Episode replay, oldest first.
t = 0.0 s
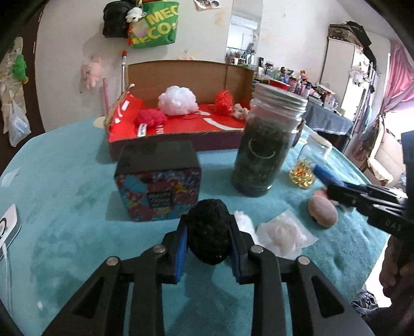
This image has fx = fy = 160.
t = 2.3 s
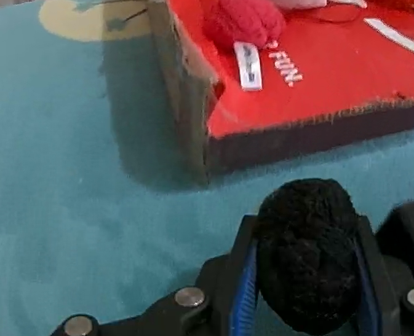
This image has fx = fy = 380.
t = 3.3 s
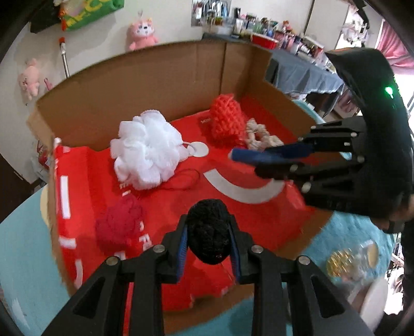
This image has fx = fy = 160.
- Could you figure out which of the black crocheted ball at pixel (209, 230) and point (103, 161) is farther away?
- Point (103, 161)
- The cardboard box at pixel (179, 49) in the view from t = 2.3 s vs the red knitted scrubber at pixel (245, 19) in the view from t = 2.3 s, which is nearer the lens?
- The cardboard box
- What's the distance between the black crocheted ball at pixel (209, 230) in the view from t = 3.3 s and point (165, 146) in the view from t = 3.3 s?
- Approx. 10.6 cm
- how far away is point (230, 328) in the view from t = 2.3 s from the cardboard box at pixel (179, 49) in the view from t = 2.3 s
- Approx. 11.9 cm
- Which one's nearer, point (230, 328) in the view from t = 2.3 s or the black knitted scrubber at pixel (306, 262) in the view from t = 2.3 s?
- Point (230, 328) in the view from t = 2.3 s
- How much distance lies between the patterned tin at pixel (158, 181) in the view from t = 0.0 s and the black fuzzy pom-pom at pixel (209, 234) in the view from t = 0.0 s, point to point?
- Approx. 5.6 cm
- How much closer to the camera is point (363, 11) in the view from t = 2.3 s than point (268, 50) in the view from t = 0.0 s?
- 73.5 cm
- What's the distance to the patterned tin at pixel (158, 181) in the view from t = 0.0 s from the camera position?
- Approx. 11.9 cm
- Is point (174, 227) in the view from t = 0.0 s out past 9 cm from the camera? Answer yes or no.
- Yes
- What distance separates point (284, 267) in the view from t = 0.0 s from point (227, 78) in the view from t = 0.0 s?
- Approx. 49.0 cm
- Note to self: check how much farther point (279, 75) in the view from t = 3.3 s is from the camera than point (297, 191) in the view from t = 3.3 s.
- Approx. 33.7 cm
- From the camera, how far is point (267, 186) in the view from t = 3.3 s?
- Approx. 21.3 cm
